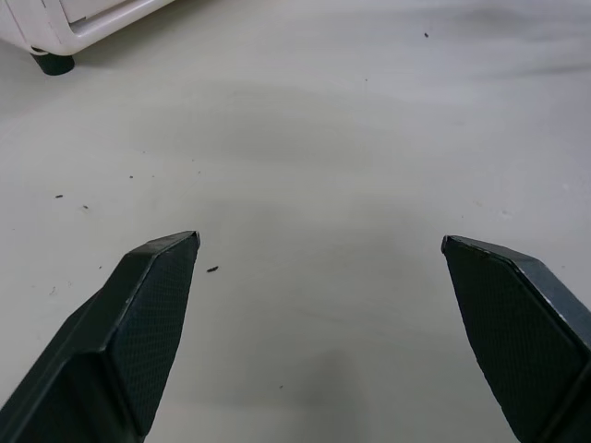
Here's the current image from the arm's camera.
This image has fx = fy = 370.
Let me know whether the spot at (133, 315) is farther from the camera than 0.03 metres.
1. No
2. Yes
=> 2
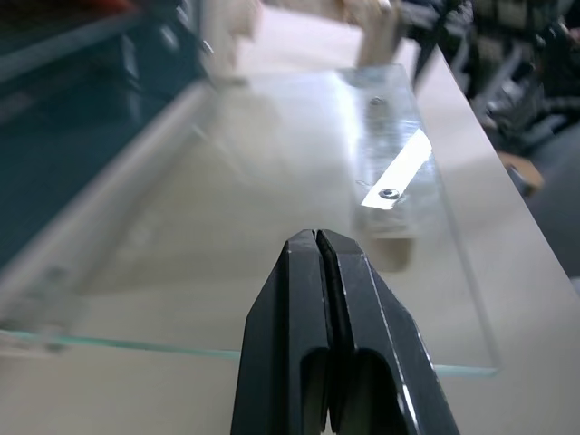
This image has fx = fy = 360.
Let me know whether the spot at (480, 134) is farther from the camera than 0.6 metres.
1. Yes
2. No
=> 2
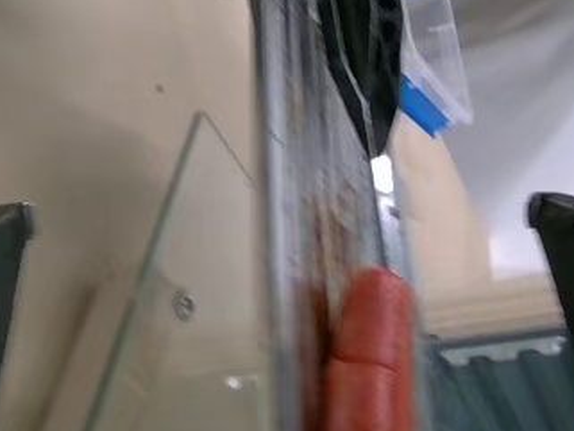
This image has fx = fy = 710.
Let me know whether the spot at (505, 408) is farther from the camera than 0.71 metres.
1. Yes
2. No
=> 2
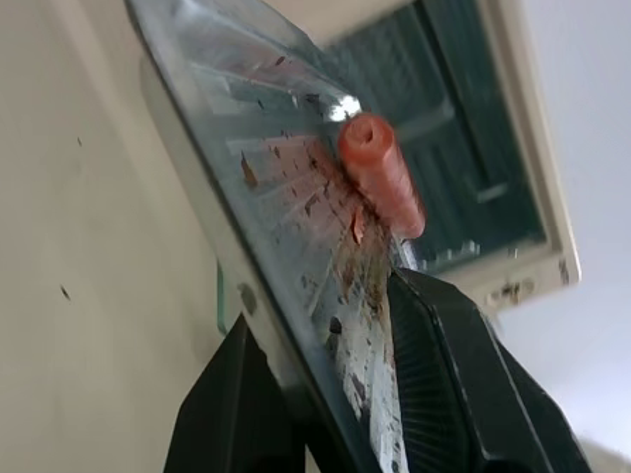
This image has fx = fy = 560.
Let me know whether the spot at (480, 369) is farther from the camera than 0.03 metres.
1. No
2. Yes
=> 2
